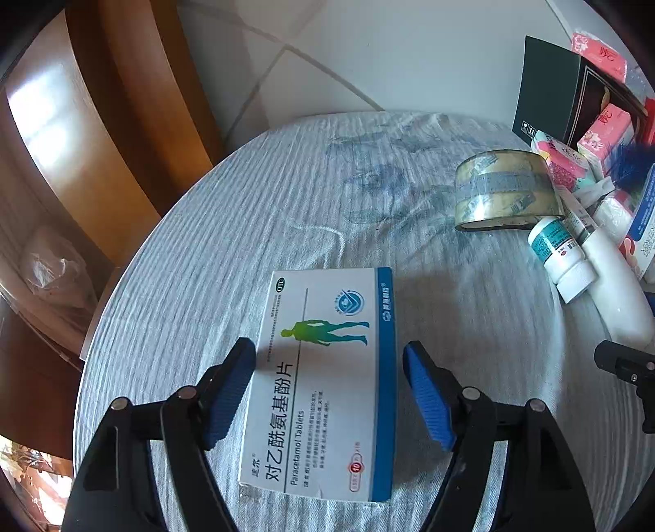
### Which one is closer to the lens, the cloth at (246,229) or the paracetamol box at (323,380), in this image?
The paracetamol box, by the look of it.

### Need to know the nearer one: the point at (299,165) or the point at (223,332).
The point at (223,332) is nearer the lens.

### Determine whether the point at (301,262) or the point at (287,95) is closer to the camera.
The point at (301,262) is closer.

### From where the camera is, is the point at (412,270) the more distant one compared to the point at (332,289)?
Yes

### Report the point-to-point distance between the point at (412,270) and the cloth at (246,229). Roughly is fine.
~133 millimeters

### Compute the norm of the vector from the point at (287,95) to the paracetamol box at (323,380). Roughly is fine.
roughly 404 millimeters

